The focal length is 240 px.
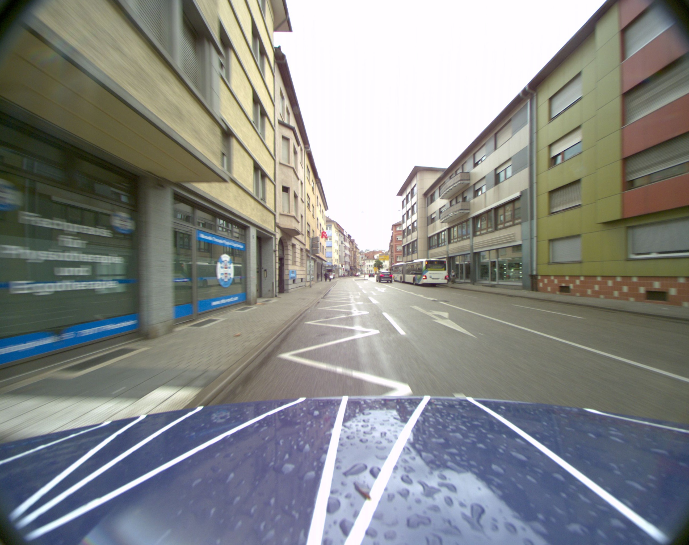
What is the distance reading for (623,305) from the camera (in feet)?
35.0

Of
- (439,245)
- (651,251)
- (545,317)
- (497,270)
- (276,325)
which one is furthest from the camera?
(439,245)

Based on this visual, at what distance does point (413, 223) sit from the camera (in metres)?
42.9

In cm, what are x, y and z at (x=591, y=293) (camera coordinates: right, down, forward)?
(1288, 98, 1272)

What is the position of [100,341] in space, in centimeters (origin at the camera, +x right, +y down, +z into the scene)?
(-431, 116, 424)

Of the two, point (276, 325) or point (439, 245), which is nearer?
point (276, 325)

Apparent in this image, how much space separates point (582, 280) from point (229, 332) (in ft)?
57.0

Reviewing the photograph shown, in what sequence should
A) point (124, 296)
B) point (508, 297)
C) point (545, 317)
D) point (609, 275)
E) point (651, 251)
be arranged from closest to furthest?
1. point (124, 296)
2. point (545, 317)
3. point (651, 251)
4. point (609, 275)
5. point (508, 297)

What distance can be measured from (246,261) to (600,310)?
14702mm

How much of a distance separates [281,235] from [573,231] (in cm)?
1695

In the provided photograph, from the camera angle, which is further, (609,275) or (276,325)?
(609,275)

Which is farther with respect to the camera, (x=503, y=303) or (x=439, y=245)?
(x=439, y=245)

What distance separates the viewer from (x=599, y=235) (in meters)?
12.2

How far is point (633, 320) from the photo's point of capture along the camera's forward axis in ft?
26.6

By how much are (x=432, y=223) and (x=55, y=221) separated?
122 ft

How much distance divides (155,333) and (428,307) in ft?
30.7

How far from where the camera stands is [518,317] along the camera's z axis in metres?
8.33

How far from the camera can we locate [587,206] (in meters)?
12.8

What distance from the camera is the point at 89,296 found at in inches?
159

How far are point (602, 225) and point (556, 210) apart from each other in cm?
320

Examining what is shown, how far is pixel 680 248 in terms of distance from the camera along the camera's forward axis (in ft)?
30.8

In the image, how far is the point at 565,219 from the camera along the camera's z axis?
14131 millimetres

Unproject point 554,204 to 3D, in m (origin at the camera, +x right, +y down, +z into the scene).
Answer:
(13.05, -4.43, 15.15)
